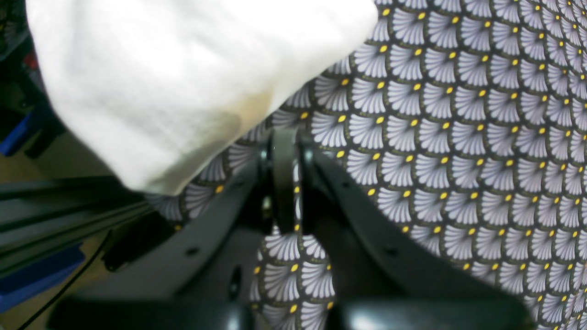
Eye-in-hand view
Operator: Which of these is closer to the viewer: the T-shirt at x=160, y=83 or the spot at pixel x=449, y=140?
Robot: The T-shirt at x=160, y=83
Operator: From the camera's point of view, which is nearer: the spot at pixel x=498, y=19 or the spot at pixel x=340, y=207?
Robot: The spot at pixel x=340, y=207
Operator: how far away is the T-shirt at x=160, y=83 from the spot at pixel x=376, y=156
Robot: 5.6 inches
Operator: Give me the depth of the spot at pixel x=275, y=272.
Robot: 6.8 inches
Operator: Estimate, in the real 3D scene, the distance from the spot at pixel x=340, y=207 to the spot at pixel x=498, y=19.
Robot: 9.1 inches
Operator: Estimate the distance that separates the spot at pixel x=545, y=286 and the spot at pixel x=451, y=255.
Robot: 3.9 inches
Operator: What depth does the camera see the spot at pixel x=545, y=286 at?
Robot: 8.1 inches
